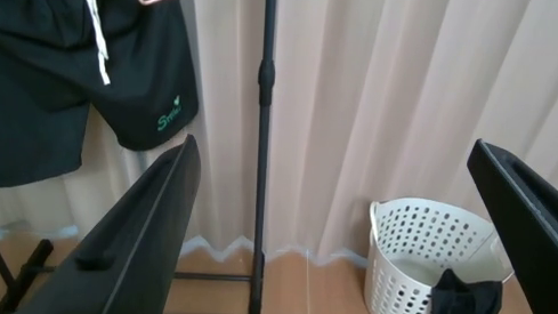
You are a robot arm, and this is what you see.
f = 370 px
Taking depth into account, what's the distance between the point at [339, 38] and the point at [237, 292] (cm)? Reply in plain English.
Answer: About 88.6cm apart.
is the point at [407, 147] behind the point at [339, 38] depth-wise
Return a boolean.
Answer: True
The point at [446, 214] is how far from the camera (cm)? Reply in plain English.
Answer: Maybe 123.0cm.
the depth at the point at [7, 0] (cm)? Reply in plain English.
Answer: It's about 58.9cm away.
